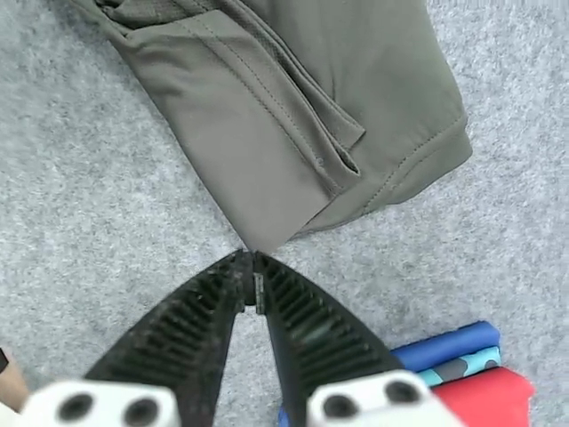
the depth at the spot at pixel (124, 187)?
Roughly 21.6 centimeters.
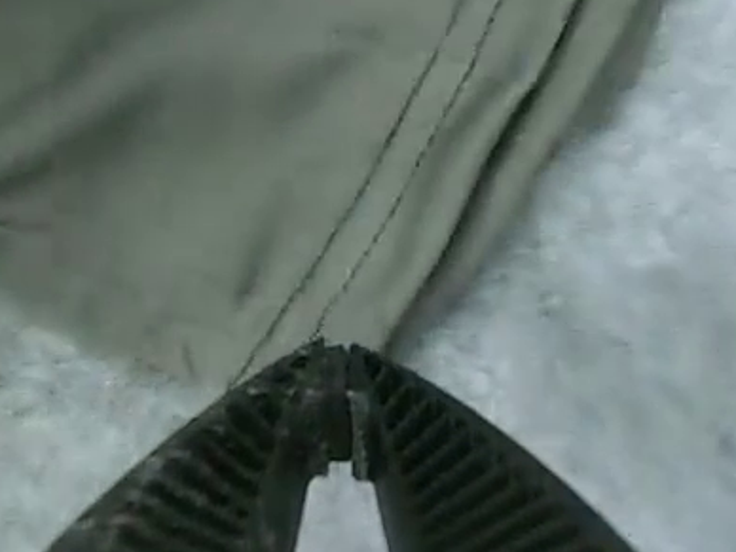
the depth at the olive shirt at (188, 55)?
Roughly 16.9 centimeters.
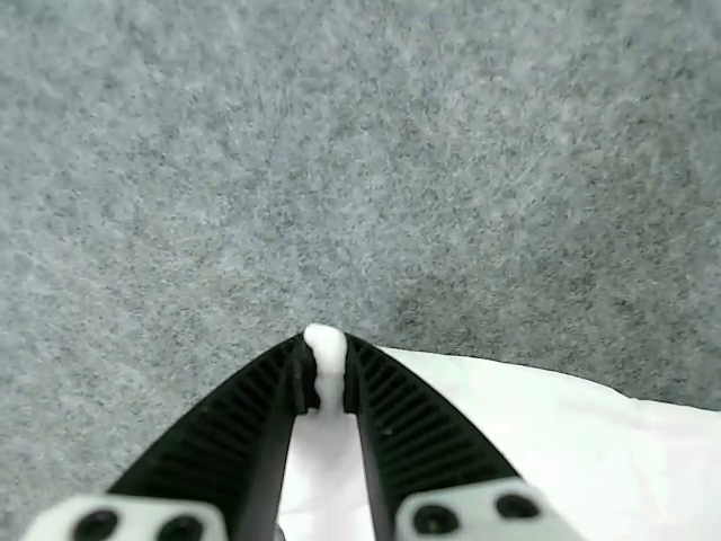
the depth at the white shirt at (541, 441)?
Roughly 15.8 centimeters.
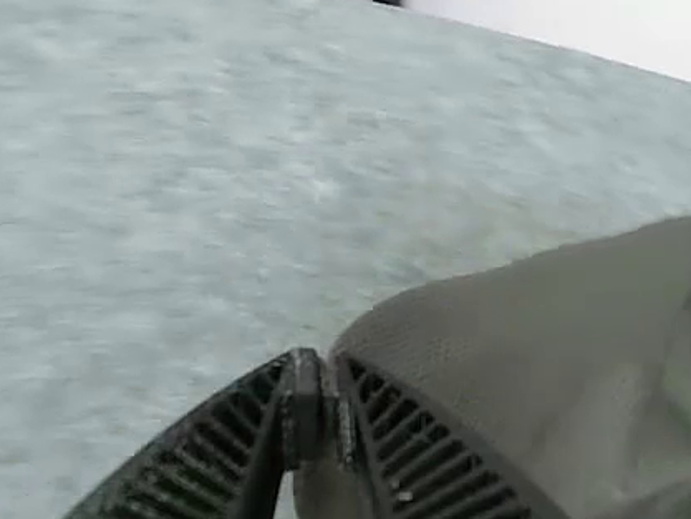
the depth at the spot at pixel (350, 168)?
Roughly 35.0 centimeters.
